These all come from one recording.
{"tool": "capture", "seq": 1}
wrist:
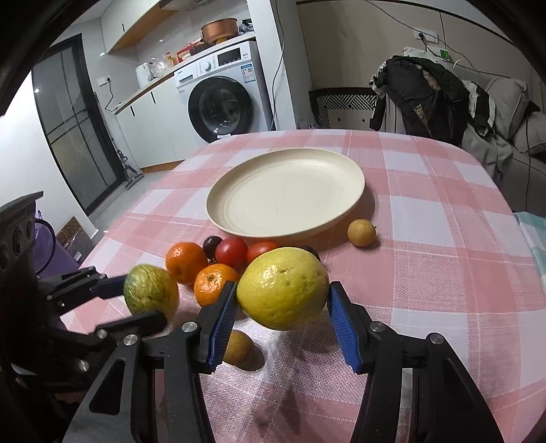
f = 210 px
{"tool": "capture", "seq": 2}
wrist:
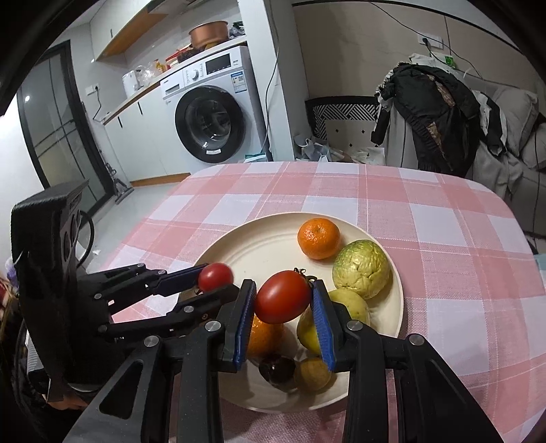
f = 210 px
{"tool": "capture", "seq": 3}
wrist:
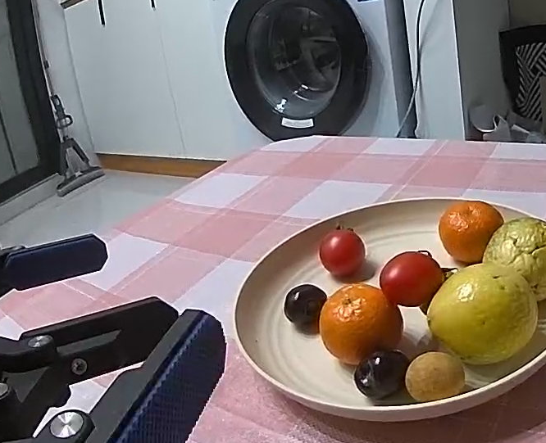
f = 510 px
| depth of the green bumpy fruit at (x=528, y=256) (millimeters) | 227 |
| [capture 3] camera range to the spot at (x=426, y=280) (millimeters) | 231 |
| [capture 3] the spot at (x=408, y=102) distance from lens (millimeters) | 1196 |
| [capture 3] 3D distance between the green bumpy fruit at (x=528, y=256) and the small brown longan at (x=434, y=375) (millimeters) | 82 |
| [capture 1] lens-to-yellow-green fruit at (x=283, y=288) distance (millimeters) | 97 |
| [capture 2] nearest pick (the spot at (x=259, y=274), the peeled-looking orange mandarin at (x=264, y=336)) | peeled-looking orange mandarin at (x=264, y=336) |
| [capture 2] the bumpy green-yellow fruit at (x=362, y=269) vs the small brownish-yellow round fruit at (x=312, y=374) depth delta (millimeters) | 30 |
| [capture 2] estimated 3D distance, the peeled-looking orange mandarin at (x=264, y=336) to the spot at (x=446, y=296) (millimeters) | 171 |
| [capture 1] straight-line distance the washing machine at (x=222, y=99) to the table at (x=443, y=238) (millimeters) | 1504 |
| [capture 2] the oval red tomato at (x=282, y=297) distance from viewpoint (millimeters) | 106 |
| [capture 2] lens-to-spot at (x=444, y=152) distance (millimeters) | 495 |
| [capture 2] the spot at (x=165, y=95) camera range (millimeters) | 898 |
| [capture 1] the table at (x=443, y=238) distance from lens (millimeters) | 171 |
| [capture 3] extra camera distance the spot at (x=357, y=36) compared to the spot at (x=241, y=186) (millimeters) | 601 |
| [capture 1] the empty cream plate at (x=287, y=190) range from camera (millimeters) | 270 |
